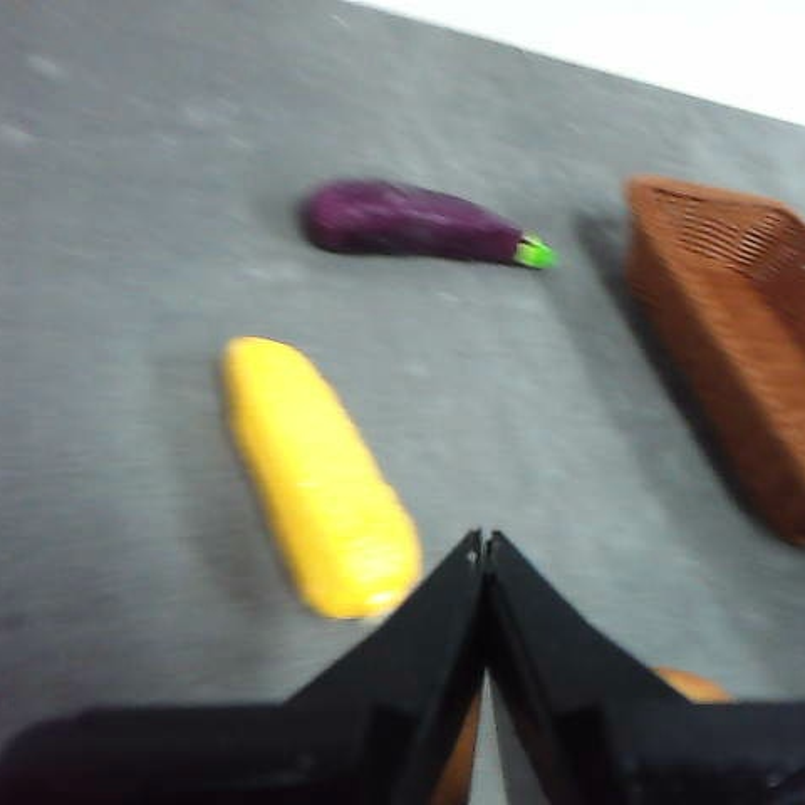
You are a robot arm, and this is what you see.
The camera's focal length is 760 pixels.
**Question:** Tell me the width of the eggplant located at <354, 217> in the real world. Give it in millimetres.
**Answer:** 36 mm wide.

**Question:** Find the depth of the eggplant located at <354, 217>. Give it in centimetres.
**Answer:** 42.0 cm from the camera.

